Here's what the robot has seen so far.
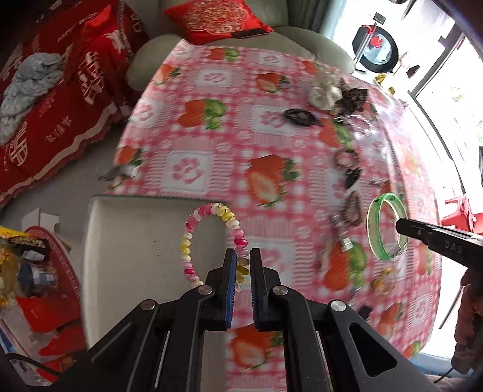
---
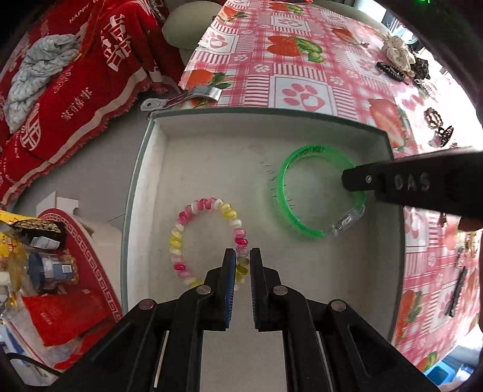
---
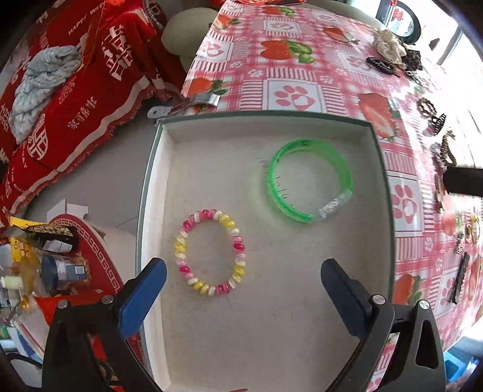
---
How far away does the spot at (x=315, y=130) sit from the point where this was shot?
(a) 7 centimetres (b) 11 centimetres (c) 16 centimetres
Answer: c
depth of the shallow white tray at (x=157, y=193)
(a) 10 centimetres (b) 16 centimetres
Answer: b
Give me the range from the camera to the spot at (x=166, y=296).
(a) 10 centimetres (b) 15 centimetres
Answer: b
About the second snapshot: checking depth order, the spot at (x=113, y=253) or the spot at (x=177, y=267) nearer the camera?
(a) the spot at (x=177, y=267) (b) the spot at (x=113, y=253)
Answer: a
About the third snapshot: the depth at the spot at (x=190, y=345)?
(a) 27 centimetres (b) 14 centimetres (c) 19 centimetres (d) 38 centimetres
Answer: b
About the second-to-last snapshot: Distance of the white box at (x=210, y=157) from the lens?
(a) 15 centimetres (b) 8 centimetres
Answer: a
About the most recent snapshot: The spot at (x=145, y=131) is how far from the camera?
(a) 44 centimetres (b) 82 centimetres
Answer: b
